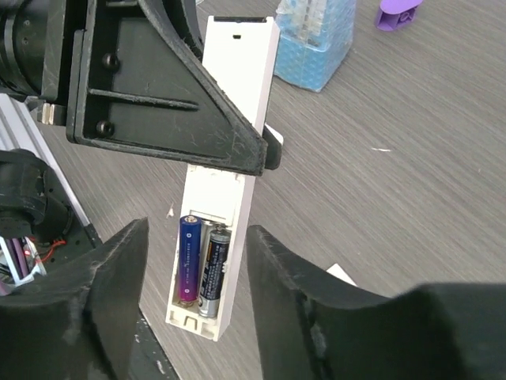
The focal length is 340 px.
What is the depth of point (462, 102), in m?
0.46
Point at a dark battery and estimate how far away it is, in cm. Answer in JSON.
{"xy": [213, 273], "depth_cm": 16.0}
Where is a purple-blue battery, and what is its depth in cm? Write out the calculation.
Position in the image: (190, 256)
Edge pixels: (187, 302), (191, 215)
Span in pixels = sqrt((191 - 187)^2 + (302 - 215)^2) = 87 px
Actual span: about 4.3 cm
Distance from the camera = focal length * actual span / span in pixels = 340 * 4.3 / 87 = 16.8 cm
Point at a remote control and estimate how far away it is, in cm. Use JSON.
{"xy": [223, 199], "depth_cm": 15.6}
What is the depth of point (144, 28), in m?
0.15
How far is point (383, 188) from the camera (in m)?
0.43
